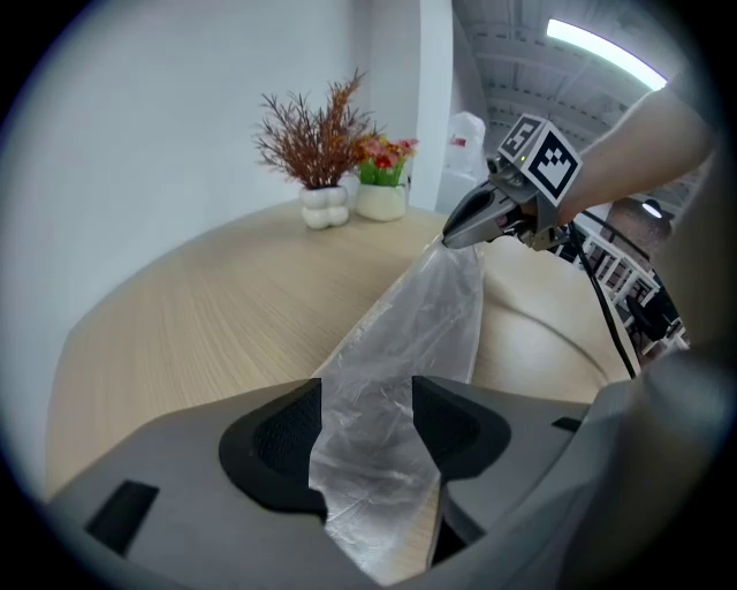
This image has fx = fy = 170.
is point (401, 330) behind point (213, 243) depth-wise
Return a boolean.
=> false
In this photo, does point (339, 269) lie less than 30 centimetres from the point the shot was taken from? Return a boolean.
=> true
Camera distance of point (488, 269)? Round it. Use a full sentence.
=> The range from the camera to point (488, 269) is 26 centimetres.
